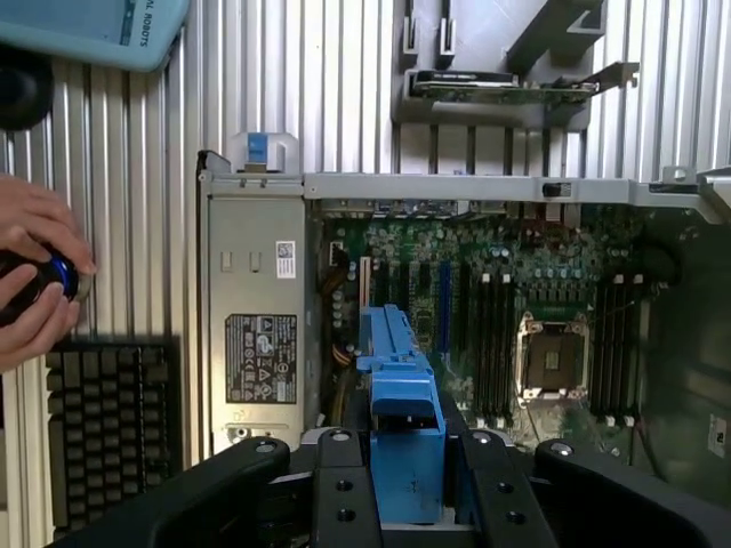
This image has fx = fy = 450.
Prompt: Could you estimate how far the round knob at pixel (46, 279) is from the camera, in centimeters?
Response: 43.4 cm

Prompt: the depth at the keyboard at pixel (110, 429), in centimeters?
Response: 46.0 cm

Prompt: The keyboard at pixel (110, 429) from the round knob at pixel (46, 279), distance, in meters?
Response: 0.165 m

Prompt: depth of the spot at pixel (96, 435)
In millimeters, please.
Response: 461 mm

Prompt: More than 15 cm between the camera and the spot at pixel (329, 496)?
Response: no

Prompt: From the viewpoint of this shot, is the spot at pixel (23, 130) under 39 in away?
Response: yes

